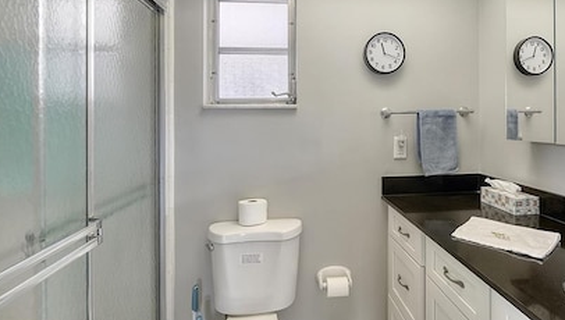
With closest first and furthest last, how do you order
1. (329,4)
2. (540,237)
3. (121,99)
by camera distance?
(540,237), (121,99), (329,4)

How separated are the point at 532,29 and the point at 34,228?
6.54 feet

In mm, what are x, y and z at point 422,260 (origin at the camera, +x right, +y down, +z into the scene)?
(613, 431, 1373)

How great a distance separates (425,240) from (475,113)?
95cm

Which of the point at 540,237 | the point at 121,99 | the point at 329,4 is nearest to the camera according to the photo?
the point at 540,237

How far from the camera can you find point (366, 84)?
5.83 ft

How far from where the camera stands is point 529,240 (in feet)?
3.59

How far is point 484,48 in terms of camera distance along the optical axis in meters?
1.69

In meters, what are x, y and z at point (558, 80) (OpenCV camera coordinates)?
(1.19, -0.34, 1.19)

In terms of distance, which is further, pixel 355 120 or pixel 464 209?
pixel 355 120

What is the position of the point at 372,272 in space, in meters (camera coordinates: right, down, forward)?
(0.54, 0.64, 1.90)

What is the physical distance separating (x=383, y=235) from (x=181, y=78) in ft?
4.68

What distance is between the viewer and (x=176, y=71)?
71.2 inches

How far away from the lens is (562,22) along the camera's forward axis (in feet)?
3.71

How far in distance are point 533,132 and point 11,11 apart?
1.90 m

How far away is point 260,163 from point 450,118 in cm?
111

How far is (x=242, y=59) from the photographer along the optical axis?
6.19 ft

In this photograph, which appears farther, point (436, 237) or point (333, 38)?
point (333, 38)

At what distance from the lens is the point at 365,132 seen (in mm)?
1812

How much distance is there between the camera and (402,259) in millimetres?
1599

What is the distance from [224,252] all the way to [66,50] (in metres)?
1.08

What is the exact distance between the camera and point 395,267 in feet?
5.60

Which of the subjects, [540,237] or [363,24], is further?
[363,24]
